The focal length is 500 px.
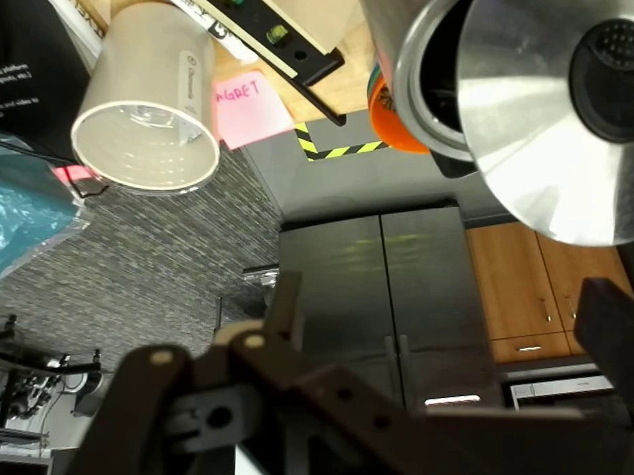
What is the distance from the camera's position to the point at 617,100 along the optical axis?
0.15m

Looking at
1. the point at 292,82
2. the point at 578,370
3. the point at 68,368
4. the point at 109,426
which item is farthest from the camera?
the point at 68,368

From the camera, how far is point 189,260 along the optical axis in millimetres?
2691

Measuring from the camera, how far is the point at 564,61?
15.3cm

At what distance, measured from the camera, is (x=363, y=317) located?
2.44m

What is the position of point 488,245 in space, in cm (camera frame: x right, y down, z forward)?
(91.6, 4.2, 263.2)

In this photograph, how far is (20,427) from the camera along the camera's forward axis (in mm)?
3306

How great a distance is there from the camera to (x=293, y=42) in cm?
42.1

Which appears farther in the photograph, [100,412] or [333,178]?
[333,178]

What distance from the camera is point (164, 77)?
0.35 metres

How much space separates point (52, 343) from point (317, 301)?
1.88 meters

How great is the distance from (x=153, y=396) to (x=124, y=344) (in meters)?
3.71

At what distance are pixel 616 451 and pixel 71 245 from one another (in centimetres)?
258.8

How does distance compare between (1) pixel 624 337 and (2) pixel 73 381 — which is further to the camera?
(2) pixel 73 381

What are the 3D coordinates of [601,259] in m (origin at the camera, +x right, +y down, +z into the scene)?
(1.429, 0.109, 2.445)

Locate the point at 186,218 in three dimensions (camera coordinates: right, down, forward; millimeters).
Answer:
(-599, -88, 2371)

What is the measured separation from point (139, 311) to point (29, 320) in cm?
58.1

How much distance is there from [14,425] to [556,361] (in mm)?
3198

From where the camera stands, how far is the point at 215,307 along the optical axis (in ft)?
10.56

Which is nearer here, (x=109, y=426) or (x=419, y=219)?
(x=109, y=426)

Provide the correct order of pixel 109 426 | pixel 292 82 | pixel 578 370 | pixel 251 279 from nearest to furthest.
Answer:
pixel 109 426 → pixel 292 82 → pixel 578 370 → pixel 251 279

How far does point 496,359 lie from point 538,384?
0.20m

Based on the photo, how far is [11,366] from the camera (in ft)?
10.03
